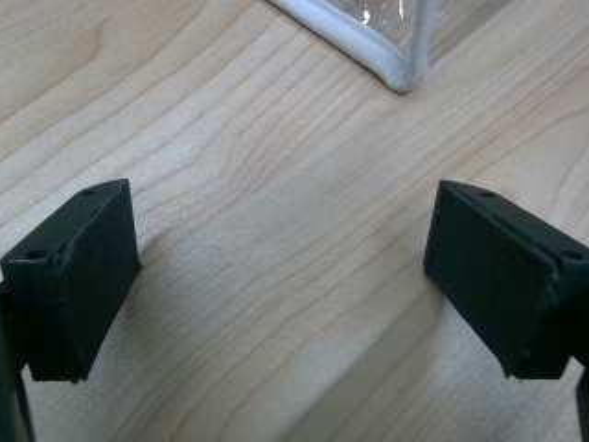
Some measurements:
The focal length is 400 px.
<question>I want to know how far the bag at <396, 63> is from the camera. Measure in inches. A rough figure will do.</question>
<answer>approx. 5 inches</answer>
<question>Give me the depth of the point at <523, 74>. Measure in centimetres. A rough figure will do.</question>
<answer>approx. 14 centimetres</answer>
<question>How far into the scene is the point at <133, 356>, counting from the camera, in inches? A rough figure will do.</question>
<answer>approx. 4 inches</answer>
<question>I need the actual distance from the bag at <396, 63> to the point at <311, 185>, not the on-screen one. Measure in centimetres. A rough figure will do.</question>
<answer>approx. 5 centimetres</answer>
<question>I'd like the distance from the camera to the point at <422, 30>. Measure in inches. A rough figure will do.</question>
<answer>approx. 5 inches</answer>
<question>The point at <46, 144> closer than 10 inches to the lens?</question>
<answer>yes</answer>
